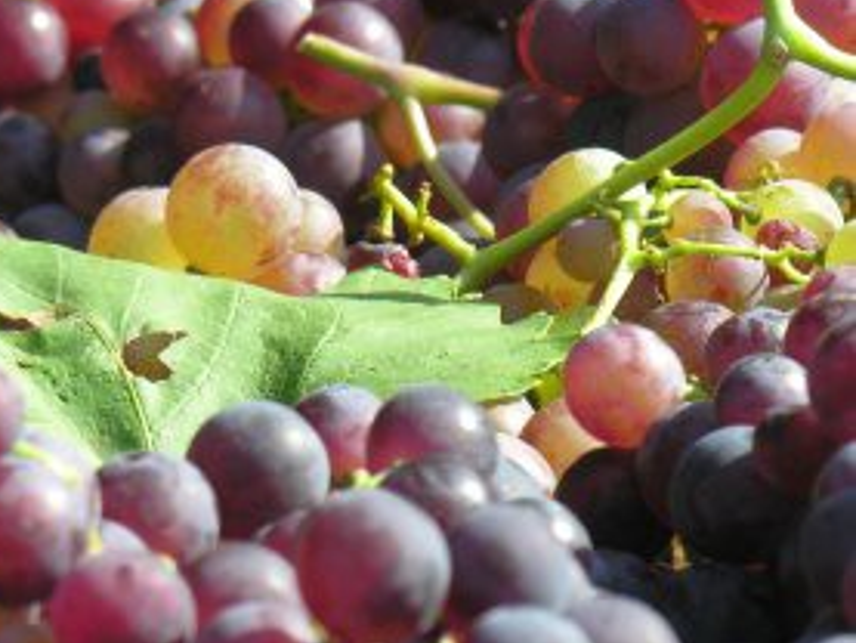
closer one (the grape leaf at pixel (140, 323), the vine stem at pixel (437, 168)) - The grape leaf
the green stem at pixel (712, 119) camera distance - 44.2 cm
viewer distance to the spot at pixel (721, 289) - 44.8 cm
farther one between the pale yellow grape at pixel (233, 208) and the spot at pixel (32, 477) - The pale yellow grape at pixel (233, 208)
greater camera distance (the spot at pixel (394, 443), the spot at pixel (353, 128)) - The spot at pixel (353, 128)
